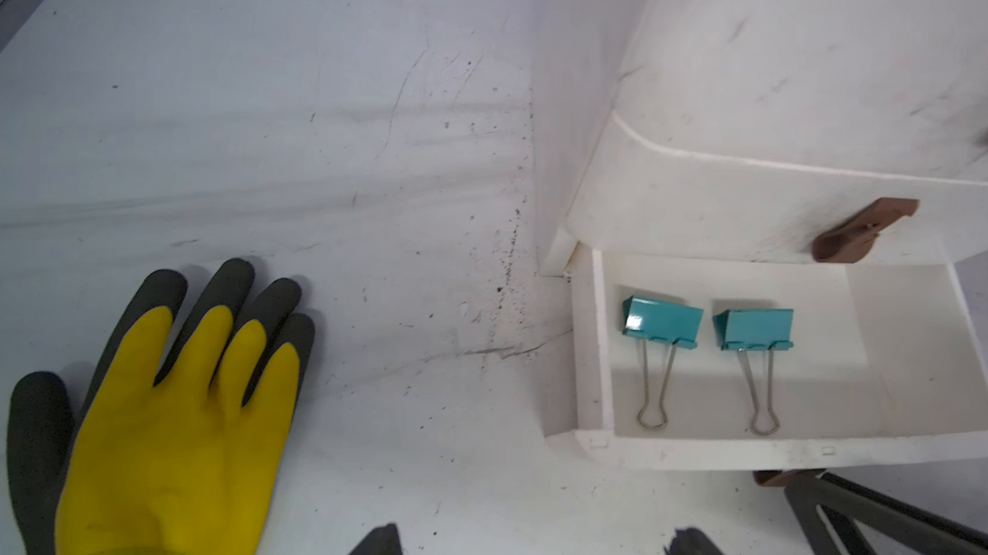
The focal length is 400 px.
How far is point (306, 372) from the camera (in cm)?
24.5
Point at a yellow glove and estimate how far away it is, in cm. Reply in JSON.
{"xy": [182, 431], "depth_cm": 20.6}
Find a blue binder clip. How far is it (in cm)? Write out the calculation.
Position in the image: (659, 321)
Opposite edges: (639, 424), (664, 302)
Size in the image = sqrt((664 - 639)**2 + (424 - 302)**2) = 125 px
True size ~ 8.0 cm
Distance = focal length * true size / size in the image = 400 * 8.0 / 125 = 25.6 cm
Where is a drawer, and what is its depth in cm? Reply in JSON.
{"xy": [883, 387], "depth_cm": 30.1}
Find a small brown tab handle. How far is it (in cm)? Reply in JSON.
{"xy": [844, 245], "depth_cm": 19.2}
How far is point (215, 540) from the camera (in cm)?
20.4
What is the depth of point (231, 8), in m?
0.311
